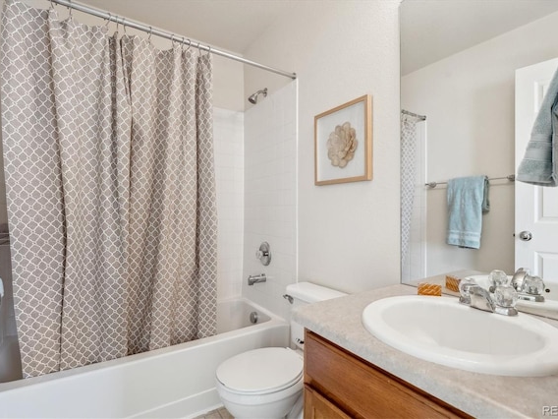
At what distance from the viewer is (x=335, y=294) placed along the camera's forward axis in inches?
55.1

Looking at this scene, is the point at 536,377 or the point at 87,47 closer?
the point at 536,377

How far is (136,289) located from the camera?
1582mm

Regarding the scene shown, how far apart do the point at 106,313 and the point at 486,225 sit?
5.35 feet

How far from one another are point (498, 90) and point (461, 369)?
0.84 m

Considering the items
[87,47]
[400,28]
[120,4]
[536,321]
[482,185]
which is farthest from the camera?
[120,4]

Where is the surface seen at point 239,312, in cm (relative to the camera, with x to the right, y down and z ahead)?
(-32, 83, 237)

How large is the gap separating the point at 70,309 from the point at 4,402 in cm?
36

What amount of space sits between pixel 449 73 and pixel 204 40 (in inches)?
75.1

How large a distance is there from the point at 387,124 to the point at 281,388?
3.83 feet

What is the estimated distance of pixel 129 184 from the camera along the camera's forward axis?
4.78ft

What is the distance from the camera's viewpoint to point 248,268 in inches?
94.3

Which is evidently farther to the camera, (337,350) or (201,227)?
(201,227)

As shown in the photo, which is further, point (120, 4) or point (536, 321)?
point (120, 4)

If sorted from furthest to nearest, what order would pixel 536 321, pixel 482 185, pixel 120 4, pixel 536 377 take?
pixel 120 4 > pixel 482 185 > pixel 536 321 > pixel 536 377

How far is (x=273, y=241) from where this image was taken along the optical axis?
203cm

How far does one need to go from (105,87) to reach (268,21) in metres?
1.18

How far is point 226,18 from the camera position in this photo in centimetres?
198

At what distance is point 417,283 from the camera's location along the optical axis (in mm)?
1098

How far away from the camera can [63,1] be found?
1.29 metres

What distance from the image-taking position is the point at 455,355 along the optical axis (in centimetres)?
53

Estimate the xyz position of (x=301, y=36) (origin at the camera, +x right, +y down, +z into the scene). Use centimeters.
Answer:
(14, -104, 175)

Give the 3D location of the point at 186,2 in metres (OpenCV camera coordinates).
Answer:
(-0.57, -1.28, 1.83)
